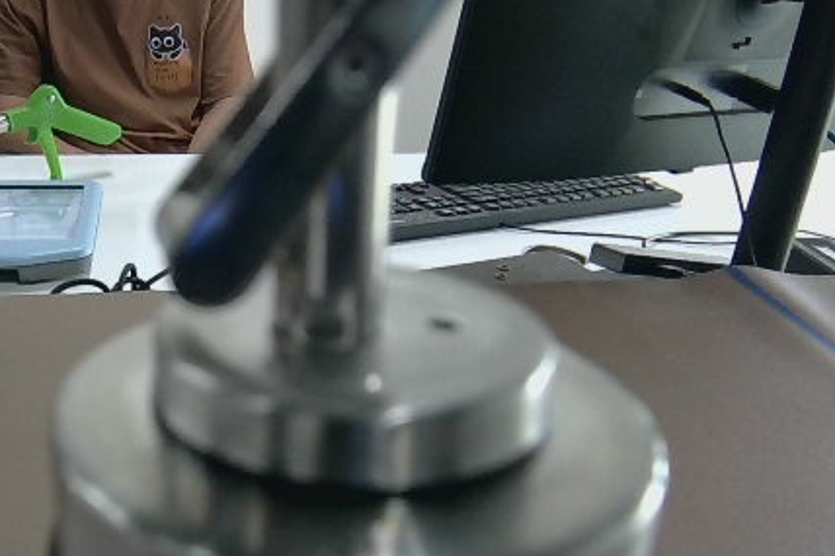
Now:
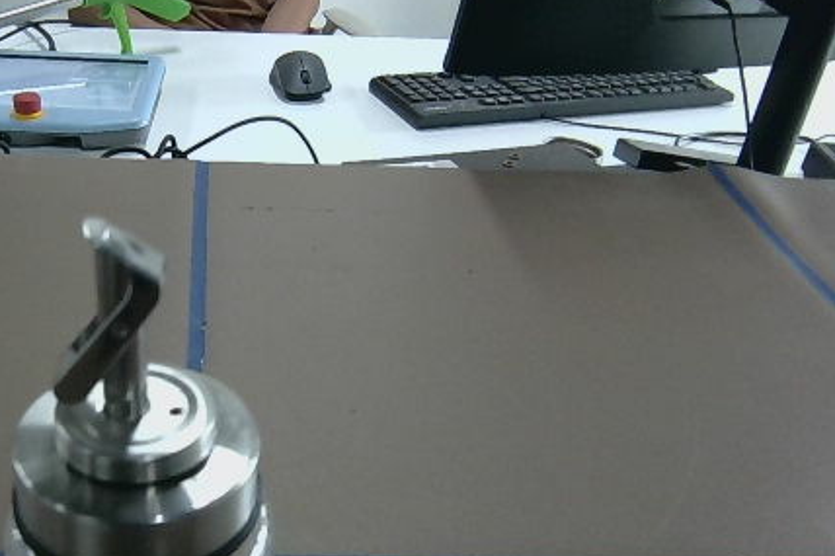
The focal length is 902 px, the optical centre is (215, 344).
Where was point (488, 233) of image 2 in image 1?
hidden
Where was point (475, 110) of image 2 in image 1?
[433, 221]
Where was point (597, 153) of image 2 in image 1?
[581, 260]
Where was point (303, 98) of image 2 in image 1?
hidden
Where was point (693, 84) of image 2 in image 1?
[640, 186]
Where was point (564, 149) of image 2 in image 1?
[550, 257]
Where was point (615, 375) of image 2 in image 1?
[732, 525]
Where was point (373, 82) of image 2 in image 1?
hidden
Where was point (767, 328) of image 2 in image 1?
out of view
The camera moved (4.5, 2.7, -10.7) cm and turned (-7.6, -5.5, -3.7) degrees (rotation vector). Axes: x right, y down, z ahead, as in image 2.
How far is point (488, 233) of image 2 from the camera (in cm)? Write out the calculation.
Same point in image 1: hidden, so can't triangulate
Depth ≈ 61.9 cm
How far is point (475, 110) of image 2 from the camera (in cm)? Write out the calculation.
Same point in image 1: (433, 221)
Lens distortion: small
Without the rotation = (433, 221) rotated by (7.6, 5.5, 3.7) degrees = (547, 109)
Parallax in x = 547 - 475 = 72 px
Pixels from centre = 547 - 215 = 332 px
Depth = (focal length · move right - pixels from centre · move ahead) / parallax = (902 · 4.5 - 332 · (-10.7)) / 72 = (4059 - (-3552.4)) / 72 = 7611.4 / 72 = 105.7 cm
